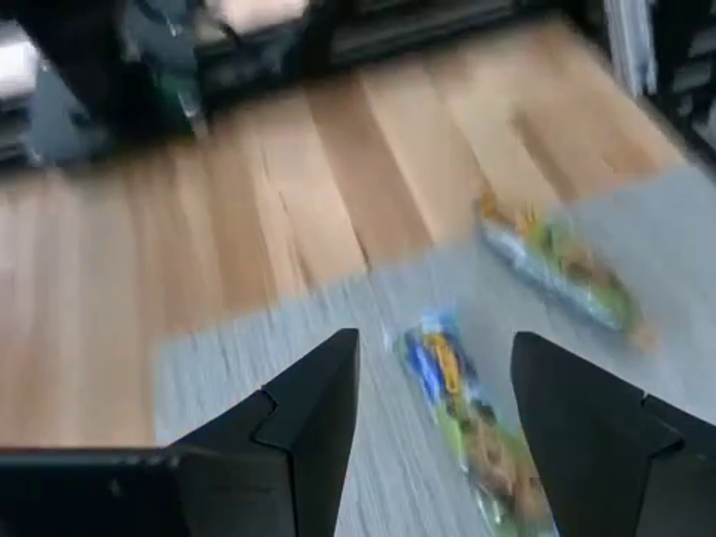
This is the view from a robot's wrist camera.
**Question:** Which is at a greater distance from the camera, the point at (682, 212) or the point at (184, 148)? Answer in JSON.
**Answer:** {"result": "point at (184, 148)"}

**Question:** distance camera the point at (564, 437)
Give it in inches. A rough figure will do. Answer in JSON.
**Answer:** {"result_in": 3}

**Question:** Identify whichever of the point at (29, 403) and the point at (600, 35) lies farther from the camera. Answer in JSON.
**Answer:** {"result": "point at (600, 35)"}

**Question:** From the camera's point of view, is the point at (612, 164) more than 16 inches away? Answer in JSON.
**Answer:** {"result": false}

